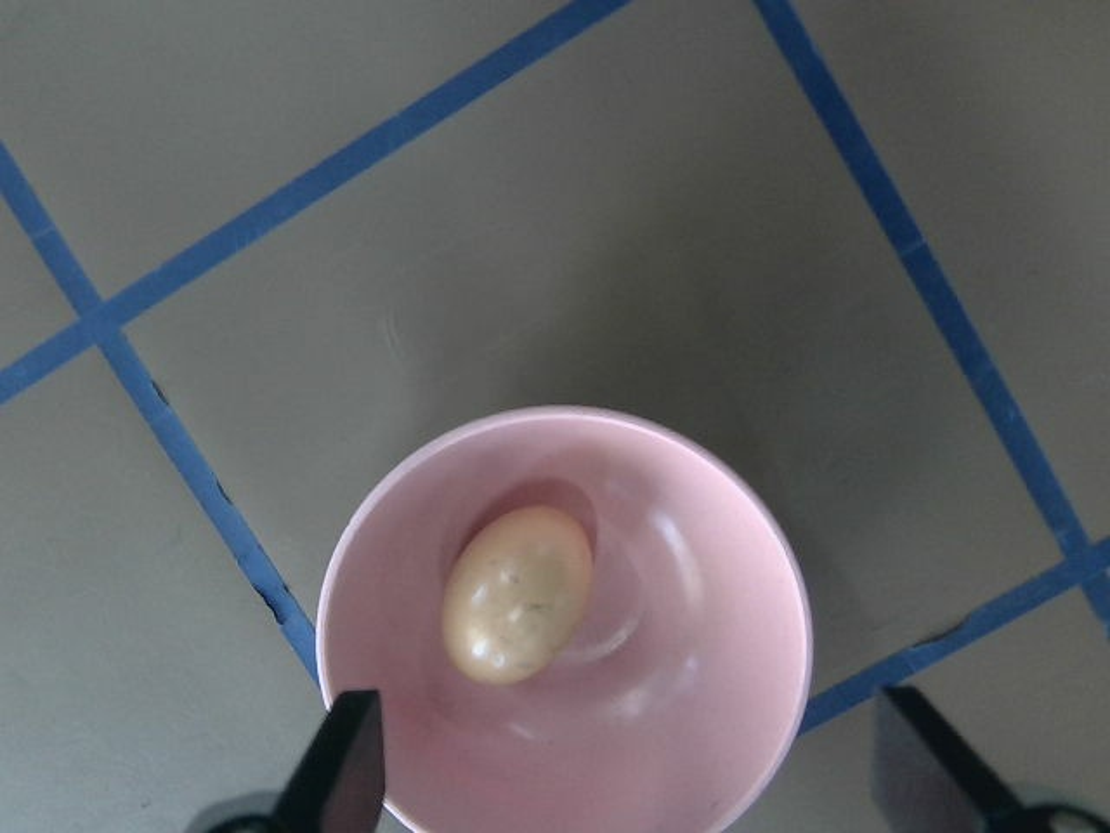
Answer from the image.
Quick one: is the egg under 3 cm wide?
no
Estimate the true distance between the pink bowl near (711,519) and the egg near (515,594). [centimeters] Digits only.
6.3
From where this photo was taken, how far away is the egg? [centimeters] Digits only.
24.4
